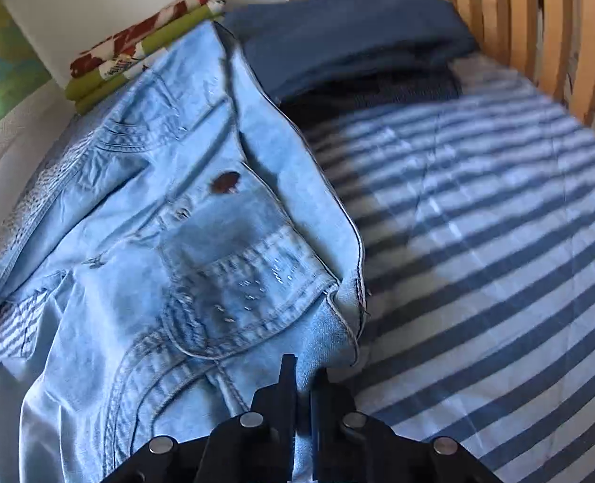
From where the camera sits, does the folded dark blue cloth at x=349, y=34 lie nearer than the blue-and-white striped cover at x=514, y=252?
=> no
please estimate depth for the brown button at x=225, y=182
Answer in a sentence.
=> In camera coordinates, the brown button at x=225, y=182 has a depth of 21.9 cm.
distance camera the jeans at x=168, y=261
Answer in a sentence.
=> Along the camera's viewing axis, the jeans at x=168, y=261 is 16.9 cm out.
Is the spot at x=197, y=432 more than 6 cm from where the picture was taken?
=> yes
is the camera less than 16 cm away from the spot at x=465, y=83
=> no
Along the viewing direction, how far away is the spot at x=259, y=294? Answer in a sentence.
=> Along the camera's viewing axis, the spot at x=259, y=294 is 15.3 cm out.
